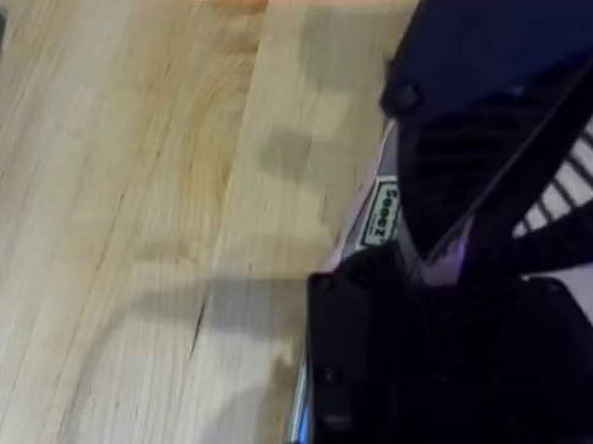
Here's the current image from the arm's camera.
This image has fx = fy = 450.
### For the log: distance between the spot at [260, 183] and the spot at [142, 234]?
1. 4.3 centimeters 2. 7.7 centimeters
2

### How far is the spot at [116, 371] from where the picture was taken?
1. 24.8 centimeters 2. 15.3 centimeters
1

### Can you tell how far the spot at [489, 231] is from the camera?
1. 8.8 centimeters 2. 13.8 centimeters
2

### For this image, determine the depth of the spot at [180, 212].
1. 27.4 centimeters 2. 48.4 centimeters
1

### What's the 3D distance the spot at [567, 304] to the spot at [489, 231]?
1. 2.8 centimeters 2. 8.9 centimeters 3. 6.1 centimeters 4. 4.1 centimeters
4

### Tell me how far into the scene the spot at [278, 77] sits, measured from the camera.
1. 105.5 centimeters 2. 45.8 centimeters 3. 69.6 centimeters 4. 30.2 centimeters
4

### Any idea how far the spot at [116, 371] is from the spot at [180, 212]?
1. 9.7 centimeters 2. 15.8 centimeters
1

